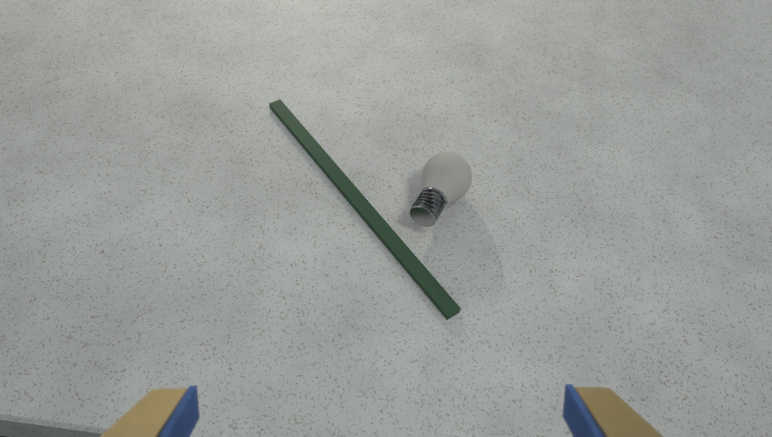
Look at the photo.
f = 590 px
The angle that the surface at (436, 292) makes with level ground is 1°.
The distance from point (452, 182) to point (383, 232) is 0.05m.
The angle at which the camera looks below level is 50°.
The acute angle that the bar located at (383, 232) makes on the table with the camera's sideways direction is 56°.
